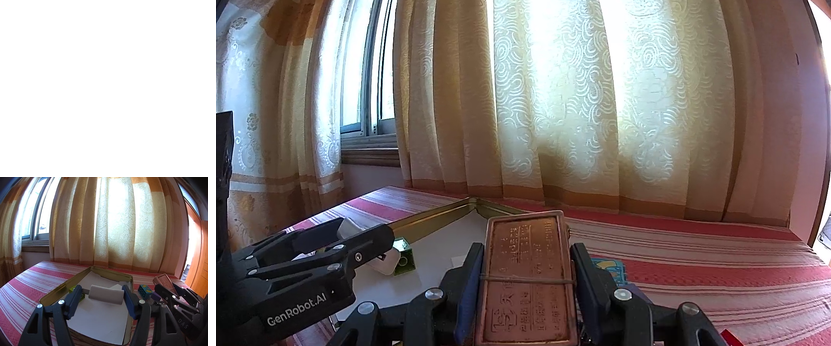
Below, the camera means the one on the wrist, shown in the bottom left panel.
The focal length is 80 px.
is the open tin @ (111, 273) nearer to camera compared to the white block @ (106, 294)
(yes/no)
No.
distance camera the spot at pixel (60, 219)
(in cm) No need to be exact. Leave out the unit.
38
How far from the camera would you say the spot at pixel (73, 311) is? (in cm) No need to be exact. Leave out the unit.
7
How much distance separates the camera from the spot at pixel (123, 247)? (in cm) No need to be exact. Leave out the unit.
46
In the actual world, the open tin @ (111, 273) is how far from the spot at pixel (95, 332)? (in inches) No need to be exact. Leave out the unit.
10
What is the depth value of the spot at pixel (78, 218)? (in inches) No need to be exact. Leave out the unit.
15
